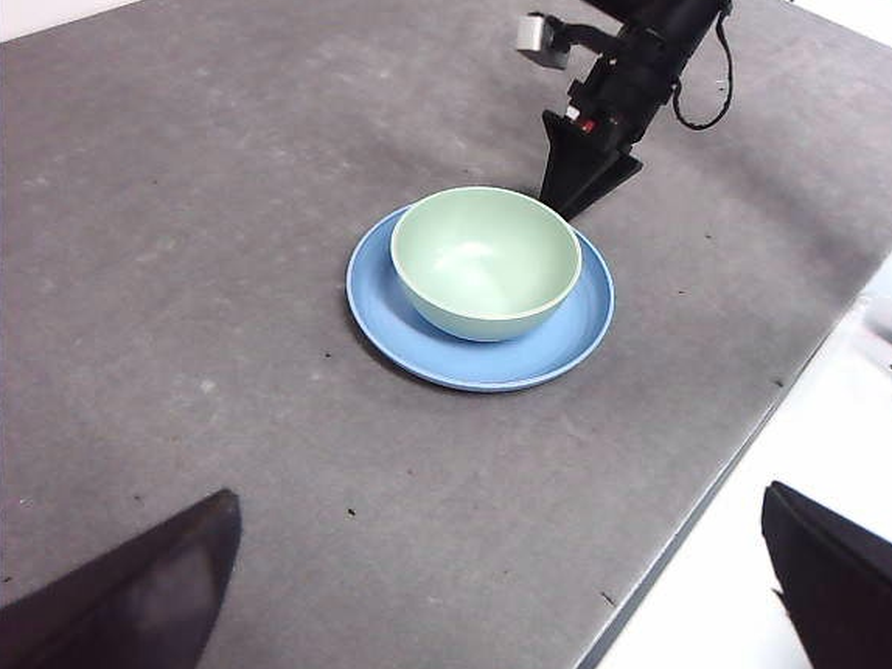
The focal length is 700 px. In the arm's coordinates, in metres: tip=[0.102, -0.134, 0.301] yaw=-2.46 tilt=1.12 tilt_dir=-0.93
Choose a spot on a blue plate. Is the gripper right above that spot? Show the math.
Blue plate: pixel (365, 292)
Going straight down, the gripper lands: below the picture
Gap right in the picture ≈ -0.087 m
Gap up in the picture ≈ 0.319 m
Picture right, in the arm's axes = (cos(yaw), sin(yaw)) = (cos(-2.46), sin(-2.46)) = (-0.777, -0.630)
Picture up, in the arm's axes = (-sin(yaw), cos(yaw)) = (0.630, -0.777)
Move = gap right · picture right + gap up · picture up = -0.087 · (-0.777, -0.630) + 0.319 · (0.630, -0.777) = (0.269, -0.193) m
Target = tip + move = (0.102, -0.134) + (0.269, -0.193) = (0.371, -0.327) m
Distance to move = √(0.269² + (-0.193)²) = 0.331 m
Lined up (within 0.02 m)? 0.331 ≥ 0.02, so no
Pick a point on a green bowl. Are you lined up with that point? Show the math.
Green bowl: pixel (485, 263)
Going straight down, the gripper lands: below the picture
Gap right in the picture ≈ 0.003 m
Gap up in the picture ≈ 0.364 m
Picture right, in the arm's axes = (cos(yaw), sin(yaw)) = (cos(-2.46), sin(-2.46)) = (-0.777, -0.630)
Picture up, in the arm's axes = (-sin(yaw), cos(yaw)) = (0.630, -0.777)
Move = gap right · picture right + gap up · picture up = 0.003 · (-0.777, -0.630) + 0.364 · (0.630, -0.777) = (0.227, -0.285) m
Target = tip + move = (0.102, -0.134) + (0.227, -0.285) = (0.329, -0.419) m
Distance to move = √(0.227² + (-0.285)²) = 0.364 m
Lined up (within 0.02 m)? 0.364 ≥ 0.02, so no
